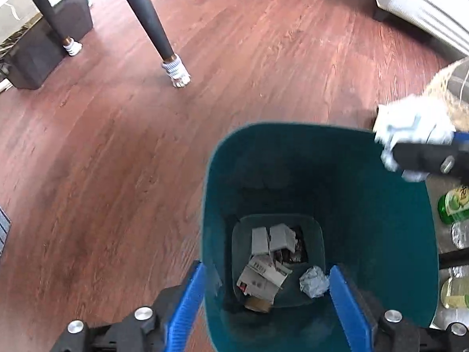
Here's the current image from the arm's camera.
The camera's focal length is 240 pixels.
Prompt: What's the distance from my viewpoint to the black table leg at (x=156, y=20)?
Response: about 343 millimetres

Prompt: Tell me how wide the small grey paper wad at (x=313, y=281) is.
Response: about 52 millimetres

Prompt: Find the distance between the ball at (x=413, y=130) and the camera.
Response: about 121 millimetres

